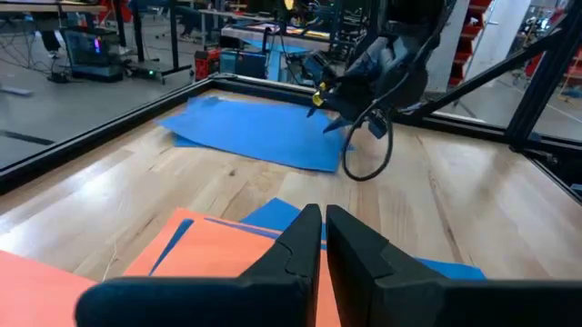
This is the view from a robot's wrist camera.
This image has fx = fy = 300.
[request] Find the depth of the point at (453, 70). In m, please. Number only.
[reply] 3.45
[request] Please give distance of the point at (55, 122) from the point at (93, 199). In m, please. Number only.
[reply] 2.78
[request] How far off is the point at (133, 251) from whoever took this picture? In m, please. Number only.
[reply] 0.28
